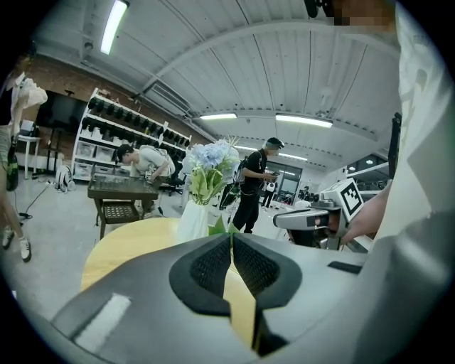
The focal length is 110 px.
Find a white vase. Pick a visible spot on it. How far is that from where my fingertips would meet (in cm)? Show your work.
Where the fingertips would meet: pixel (236, 230), depth ≈ 11.0 cm
White vase: pixel (192, 219), depth ≈ 21.1 cm
Ahead = object depth - fingertip depth = 21.1 - 11.0 = 10.1 cm
Right of the fingertips ≈ -8.5 cm
Down from the fingertips ≈ 2.7 cm
Total distance = √(ahead² + right² + down²) = √(10.1² + (-8.5)² + 2.7²) = 13.5 cm
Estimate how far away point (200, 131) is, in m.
4.136
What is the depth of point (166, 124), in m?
2.586
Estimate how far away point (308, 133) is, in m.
2.624
